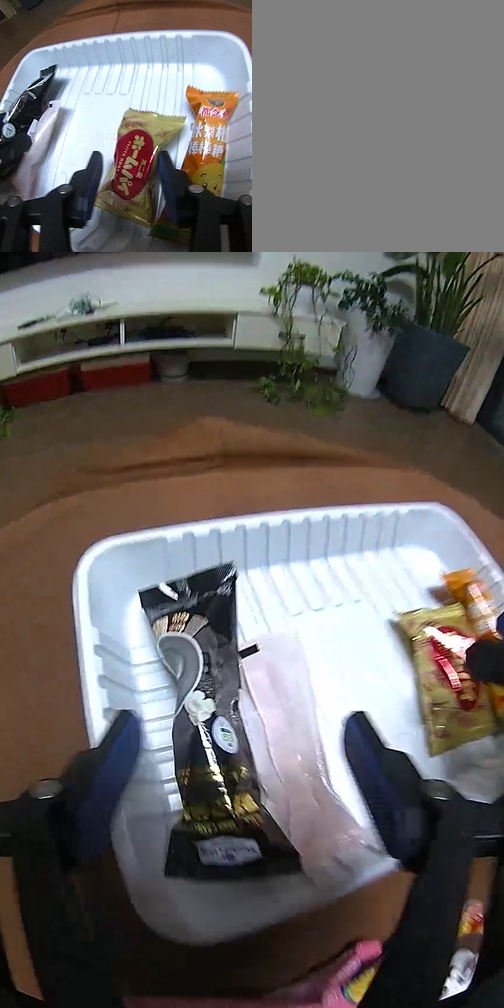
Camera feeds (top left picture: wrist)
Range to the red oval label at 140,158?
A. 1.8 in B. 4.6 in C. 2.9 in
B.

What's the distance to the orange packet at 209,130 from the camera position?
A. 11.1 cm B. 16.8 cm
A.

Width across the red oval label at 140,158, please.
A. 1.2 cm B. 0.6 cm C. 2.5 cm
C.

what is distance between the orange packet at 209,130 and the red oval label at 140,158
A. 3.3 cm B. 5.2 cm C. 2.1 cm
B.

